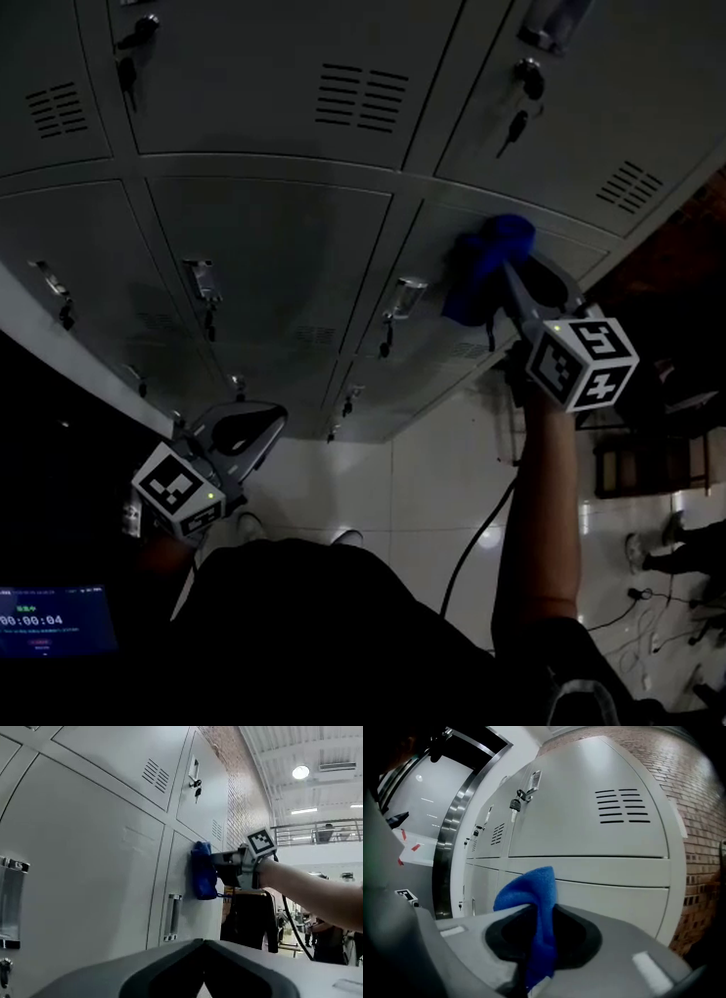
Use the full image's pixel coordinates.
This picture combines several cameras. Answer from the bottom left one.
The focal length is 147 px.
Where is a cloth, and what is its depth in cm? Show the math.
Position in the image: (200, 873)
Opposite edges: (202, 841), (205, 899)
Size in pixels = √((205 - 202)² + (899 - 841)²) = 58 px
True size ≈ 15.2 cm
Depth = focal length × true size / size in pixels = 147 × 15.2 / 58 = 38.5 cm
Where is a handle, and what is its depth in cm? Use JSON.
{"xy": [171, 918], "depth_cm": 31.8}
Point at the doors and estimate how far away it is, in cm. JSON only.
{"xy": [77, 877], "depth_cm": 16.9}
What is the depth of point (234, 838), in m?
2.167
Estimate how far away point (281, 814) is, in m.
4.933
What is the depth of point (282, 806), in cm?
463.0
